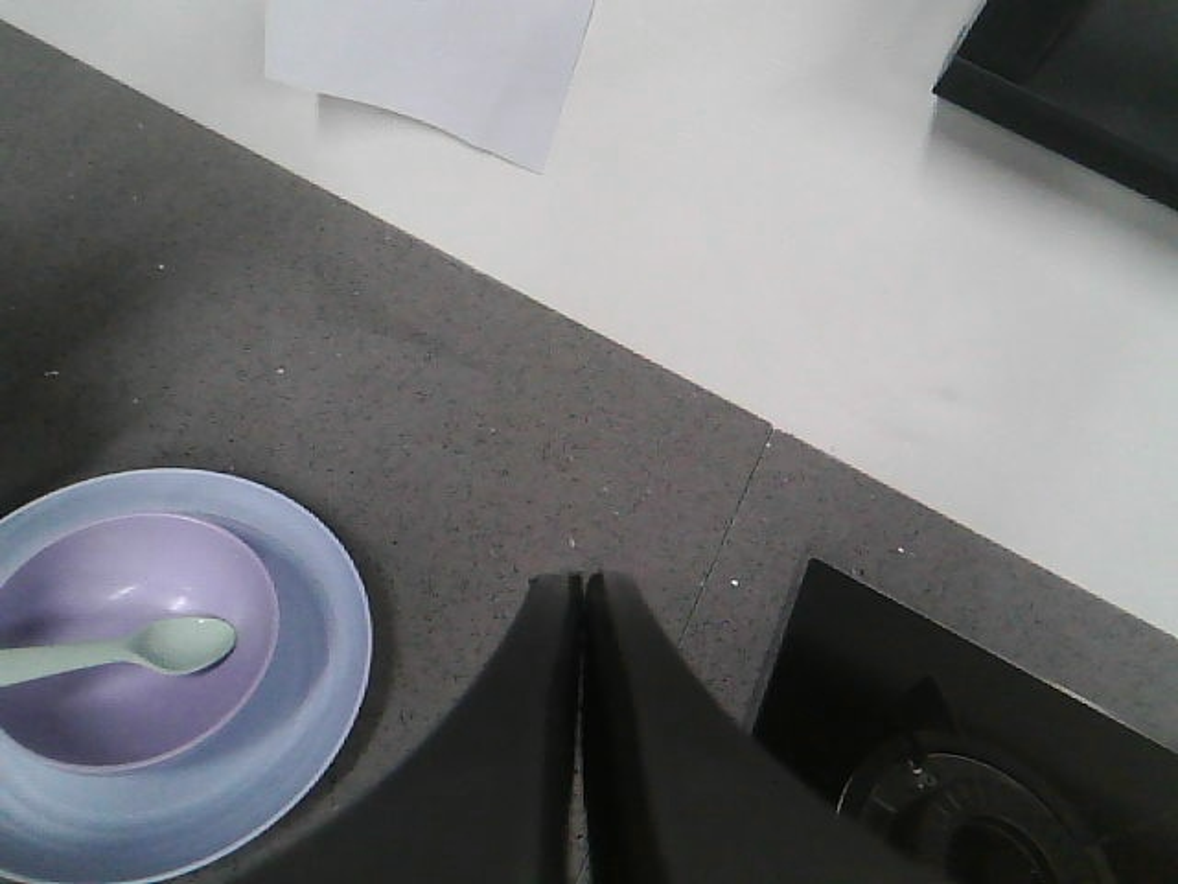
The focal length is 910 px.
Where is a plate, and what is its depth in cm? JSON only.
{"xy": [150, 824], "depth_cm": 42.6}
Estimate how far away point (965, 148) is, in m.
0.539
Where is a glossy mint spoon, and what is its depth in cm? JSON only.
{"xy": [177, 645], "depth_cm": 48.4}
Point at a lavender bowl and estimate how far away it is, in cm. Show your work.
Position in the image: (124, 571)
Endpoints: (138, 514), (138, 767)
Apparent size = 767 - 514 = 253 px
Actual size: about 13.2 cm
Depth = focal length * actual size / apparent size = 910 * 13.2 / 253 = 47.5 cm
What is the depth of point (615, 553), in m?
0.608
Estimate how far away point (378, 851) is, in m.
0.060
